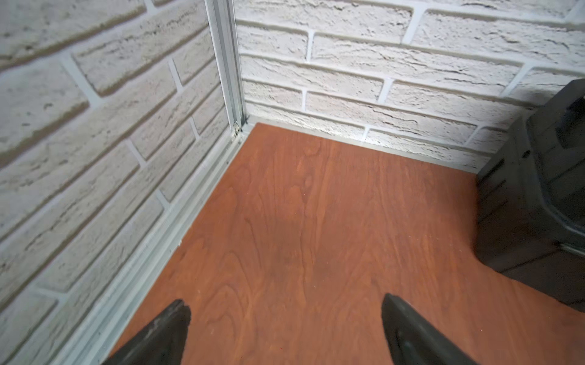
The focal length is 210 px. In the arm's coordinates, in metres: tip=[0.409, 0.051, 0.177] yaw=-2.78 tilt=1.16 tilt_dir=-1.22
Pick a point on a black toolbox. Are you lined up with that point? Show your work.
Black toolbox: pixel (531, 180)
Where the gripper would land if it went straight down: (284, 338)
Error right in the picture ≈ 0.289 m
Error up in the picture ≈ 0.137 m
Picture right, in the arm's axes = (cos(yaw), sin(yaw)) = (cos(-2.78), sin(-2.78)) = (-0.935, -0.354)
Picture up, in the arm's axes = (-sin(yaw), cos(yaw)) = (0.354, -0.935)
Move = error right × picture right + error up × picture up = 0.289 × (-0.935, -0.354) + 0.137 × (0.354, -0.935) = (-0.222, -0.230) m
Target = tip + move = (0.409, 0.051) + (-0.222, -0.230) = (0.187, -0.179) m
Length of the move = √((-0.222)² + (-0.230)²) = 0.320 m
Lined up (within 0.02 m)? 0.320 ≥ 0.02, so no
